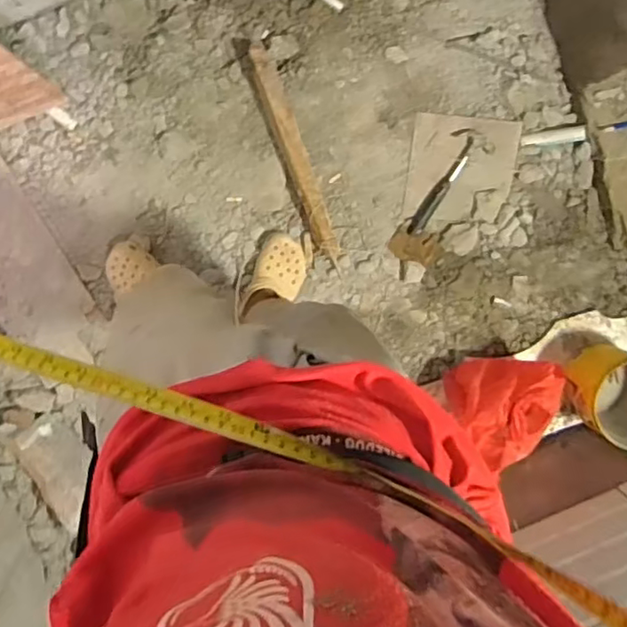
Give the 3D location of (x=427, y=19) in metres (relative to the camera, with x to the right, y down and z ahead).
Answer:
(0.251, -0.647, 1.270)

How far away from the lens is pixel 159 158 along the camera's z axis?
4.212 ft

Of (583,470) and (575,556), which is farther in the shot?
(583,470)

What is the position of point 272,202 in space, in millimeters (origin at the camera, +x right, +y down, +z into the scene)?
(-94, -256, 1357)

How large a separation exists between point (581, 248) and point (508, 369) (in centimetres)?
37.6

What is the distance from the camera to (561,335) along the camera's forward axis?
4.724ft

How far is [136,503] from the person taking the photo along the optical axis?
380 mm

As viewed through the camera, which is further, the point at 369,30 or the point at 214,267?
the point at 214,267

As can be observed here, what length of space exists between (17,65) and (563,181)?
1198mm

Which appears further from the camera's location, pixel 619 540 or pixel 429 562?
pixel 619 540

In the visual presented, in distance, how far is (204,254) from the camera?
53.98 inches

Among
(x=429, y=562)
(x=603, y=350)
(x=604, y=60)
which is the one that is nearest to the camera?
(x=429, y=562)

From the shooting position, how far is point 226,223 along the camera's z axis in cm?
135.6

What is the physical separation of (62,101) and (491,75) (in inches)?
36.95

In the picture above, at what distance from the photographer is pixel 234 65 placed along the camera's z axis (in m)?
1.224

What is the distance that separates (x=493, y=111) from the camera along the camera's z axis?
4.424 ft

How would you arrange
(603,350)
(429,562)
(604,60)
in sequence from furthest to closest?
(603,350)
(604,60)
(429,562)

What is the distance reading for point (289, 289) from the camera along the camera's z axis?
4.478 ft

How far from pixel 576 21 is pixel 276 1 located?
0.622 m

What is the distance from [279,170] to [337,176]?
0.134 m

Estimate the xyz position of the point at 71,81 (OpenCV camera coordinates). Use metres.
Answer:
(-0.505, -0.485, 1.211)

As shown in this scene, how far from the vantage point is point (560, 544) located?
49.38 inches

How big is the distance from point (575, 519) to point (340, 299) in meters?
0.659
